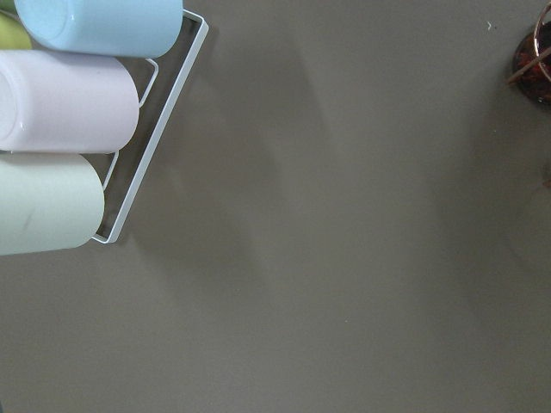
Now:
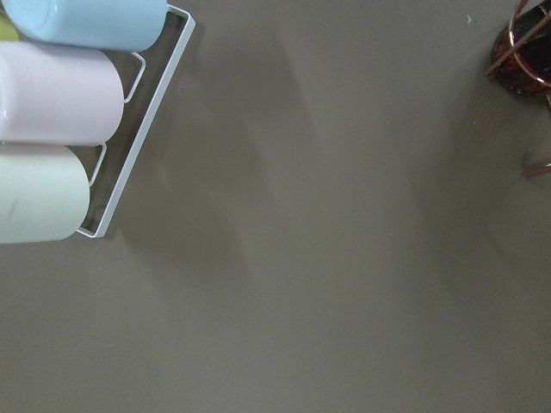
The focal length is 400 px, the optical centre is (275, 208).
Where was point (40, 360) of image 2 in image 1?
[52, 365]
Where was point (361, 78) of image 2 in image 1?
[378, 84]
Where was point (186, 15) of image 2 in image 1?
[199, 20]
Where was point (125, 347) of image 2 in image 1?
[137, 353]
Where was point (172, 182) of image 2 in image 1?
[185, 188]
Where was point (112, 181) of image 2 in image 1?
[125, 187]
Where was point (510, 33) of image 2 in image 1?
[535, 40]
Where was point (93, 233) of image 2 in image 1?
[105, 239]
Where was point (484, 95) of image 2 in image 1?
[504, 102]
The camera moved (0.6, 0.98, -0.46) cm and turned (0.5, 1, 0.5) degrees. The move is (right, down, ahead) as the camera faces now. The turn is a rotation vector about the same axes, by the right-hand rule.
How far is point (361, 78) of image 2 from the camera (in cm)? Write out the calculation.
In image 1: (378, 84)
Lens distortion: small
Without the rotation = (378, 84) rotated by (-0.5, -1, -0.5) degrees = (369, 87)
Shift in y = 87 - 78 = 9 px, too small to triangulate
Estimated depth: about 35.6 cm
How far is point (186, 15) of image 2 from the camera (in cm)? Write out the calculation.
In image 1: (199, 20)
Lens distortion: small
Without the rotation = (199, 20) rotated by (-0.5, -1, -0.5) degrees = (190, 24)
Shift in y = 24 - 15 = 9 px, too small to triangulate
Estimated depth: about 37.3 cm
